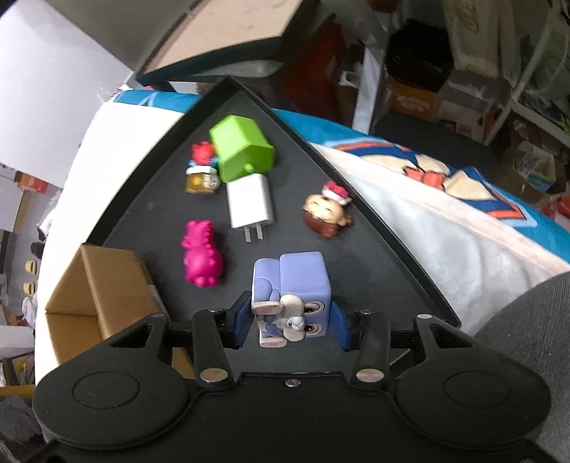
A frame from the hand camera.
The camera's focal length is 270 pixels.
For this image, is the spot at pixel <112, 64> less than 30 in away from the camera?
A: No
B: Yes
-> A
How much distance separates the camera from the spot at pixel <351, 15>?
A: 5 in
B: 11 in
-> B
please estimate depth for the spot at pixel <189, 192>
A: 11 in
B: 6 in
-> A
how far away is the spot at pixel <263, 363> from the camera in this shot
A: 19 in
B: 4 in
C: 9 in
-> C
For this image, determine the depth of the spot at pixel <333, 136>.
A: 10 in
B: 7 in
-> A
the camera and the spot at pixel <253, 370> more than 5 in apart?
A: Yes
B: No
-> A
